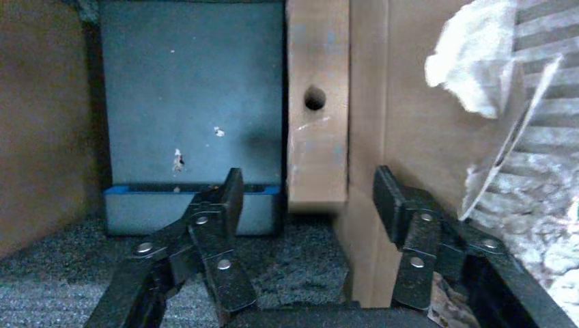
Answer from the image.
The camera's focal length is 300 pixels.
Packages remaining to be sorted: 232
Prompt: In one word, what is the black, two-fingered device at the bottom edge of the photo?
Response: Gripper

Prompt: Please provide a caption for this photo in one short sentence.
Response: A dark blue-grey box sits beside brown packaging and clear plastic.

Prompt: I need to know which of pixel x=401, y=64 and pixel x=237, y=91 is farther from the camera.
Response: pixel x=237, y=91

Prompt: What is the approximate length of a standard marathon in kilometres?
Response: About 42 kilometres

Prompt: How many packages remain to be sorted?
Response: 232 packages

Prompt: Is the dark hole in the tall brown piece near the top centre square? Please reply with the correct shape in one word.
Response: Round

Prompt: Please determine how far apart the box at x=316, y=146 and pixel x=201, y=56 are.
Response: 13.4 centimeters

